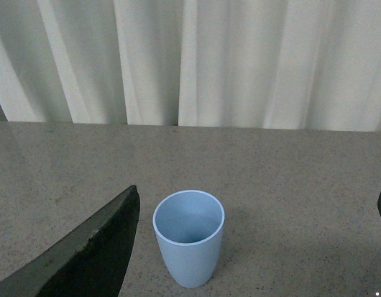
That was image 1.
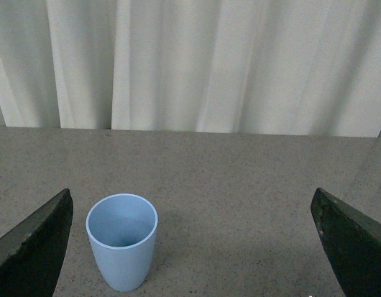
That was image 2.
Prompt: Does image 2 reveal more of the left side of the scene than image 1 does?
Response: No

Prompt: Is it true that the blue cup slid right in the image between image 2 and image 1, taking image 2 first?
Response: Yes

